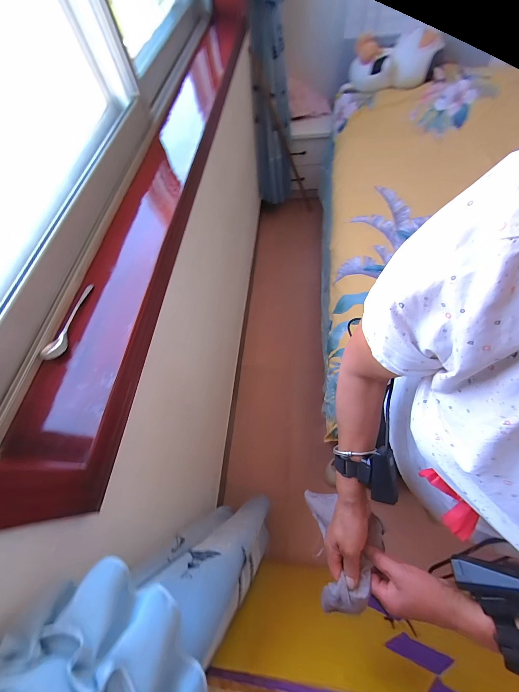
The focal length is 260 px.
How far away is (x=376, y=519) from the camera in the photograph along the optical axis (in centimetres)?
42.1

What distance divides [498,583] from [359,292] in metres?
0.80

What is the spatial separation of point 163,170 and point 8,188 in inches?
18.90

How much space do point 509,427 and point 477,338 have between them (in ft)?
0.25

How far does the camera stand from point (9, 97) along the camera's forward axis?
2.189ft

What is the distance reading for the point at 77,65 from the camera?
60.9cm

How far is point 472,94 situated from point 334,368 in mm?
1348

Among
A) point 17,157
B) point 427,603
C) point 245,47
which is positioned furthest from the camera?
point 245,47

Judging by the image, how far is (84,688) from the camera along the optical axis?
0.19m

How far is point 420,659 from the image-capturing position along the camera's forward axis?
513 mm

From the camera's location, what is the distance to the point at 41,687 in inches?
7.28

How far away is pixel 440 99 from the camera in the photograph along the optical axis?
1.16 metres

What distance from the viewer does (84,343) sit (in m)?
0.42

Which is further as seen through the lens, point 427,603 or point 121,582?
point 427,603

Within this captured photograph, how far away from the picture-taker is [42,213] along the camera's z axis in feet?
2.91

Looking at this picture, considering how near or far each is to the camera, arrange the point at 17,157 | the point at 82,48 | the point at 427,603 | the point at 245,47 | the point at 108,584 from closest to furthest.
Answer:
the point at 108,584 → the point at 427,603 → the point at 82,48 → the point at 17,157 → the point at 245,47

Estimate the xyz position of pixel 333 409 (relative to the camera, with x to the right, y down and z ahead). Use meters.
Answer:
(0.240, 0.206, 0.846)

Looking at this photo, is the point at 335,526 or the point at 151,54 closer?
the point at 335,526

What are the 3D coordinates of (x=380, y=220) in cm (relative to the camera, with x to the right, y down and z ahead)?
(48.6, -50.3, 105.0)

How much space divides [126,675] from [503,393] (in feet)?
1.18

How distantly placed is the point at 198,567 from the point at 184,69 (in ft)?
5.71

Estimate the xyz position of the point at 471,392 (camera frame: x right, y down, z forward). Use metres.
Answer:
(0.173, 0.038, 0.213)
